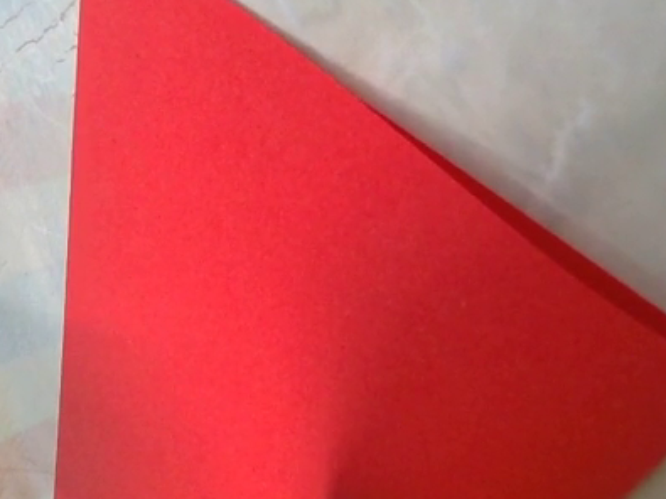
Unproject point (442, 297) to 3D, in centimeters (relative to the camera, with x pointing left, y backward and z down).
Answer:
(-1.2, -7.0, 0.5)

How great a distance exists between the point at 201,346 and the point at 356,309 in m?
0.036

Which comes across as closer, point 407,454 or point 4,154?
point 407,454

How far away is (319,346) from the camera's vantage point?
8.5cm

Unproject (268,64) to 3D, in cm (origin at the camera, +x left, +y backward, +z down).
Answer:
(0.7, -7.7, -2.1)

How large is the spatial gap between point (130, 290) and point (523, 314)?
2.93 inches

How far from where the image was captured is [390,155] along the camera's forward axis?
2.71 inches

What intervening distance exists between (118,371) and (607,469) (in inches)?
3.72

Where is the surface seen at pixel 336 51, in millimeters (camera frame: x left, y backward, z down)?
(0, -70, -20)

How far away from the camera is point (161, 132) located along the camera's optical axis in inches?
3.76

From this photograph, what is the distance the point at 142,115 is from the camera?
0.097 m

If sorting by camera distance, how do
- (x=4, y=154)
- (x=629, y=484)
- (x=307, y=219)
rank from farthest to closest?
(x=4, y=154) > (x=307, y=219) > (x=629, y=484)

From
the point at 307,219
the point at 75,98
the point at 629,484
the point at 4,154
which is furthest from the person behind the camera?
the point at 4,154

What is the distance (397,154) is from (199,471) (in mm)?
74

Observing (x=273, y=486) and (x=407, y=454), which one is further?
(x=273, y=486)

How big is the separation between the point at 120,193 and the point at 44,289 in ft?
0.147

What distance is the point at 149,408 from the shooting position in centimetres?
12.2

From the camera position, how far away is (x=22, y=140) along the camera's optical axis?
0.412ft

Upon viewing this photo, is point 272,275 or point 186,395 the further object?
point 186,395

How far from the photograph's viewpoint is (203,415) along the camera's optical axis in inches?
4.31

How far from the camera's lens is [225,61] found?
3.22 inches

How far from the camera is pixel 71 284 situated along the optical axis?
5.08 inches

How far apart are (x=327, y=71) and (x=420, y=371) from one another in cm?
3.4
